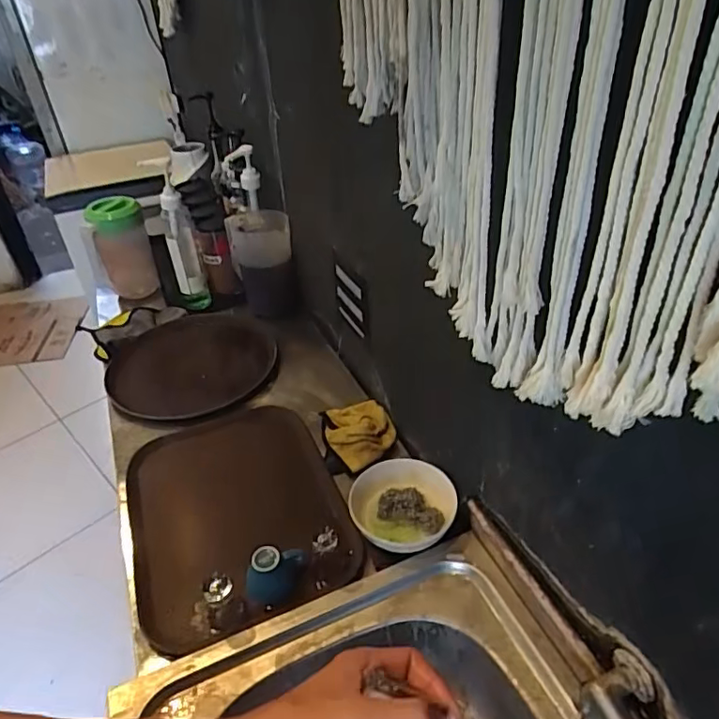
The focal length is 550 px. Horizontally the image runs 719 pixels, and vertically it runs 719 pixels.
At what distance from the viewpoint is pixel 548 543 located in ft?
2.016

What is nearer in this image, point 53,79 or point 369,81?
point 369,81

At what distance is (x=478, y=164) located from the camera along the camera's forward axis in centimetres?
41.7

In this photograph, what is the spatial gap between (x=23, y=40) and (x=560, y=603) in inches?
83.72

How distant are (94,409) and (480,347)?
2.112m

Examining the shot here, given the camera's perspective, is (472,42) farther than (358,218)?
No

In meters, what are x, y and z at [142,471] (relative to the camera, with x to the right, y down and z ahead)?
(-0.369, 0.190, 0.937)

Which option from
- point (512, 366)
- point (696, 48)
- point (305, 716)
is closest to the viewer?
point (696, 48)

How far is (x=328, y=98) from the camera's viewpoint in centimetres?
79.9

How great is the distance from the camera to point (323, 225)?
1201mm

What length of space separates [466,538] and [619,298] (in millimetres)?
525

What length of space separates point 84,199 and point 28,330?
1130 millimetres

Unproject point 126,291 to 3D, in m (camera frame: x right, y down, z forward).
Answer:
(-0.612, -0.178, 1.449)

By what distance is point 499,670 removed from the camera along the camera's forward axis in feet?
2.145

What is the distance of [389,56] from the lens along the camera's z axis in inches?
19.03

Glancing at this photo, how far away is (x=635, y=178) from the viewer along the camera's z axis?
290 mm

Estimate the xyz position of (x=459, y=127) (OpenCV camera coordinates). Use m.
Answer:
(0.077, -0.179, 0.425)

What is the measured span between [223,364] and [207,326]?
0.121 metres

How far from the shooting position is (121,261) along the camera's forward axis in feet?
4.590

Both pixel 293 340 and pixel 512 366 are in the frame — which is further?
pixel 293 340

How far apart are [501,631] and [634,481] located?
1.027 feet

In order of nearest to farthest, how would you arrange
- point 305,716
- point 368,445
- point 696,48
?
point 696,48
point 305,716
point 368,445

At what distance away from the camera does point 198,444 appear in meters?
0.947
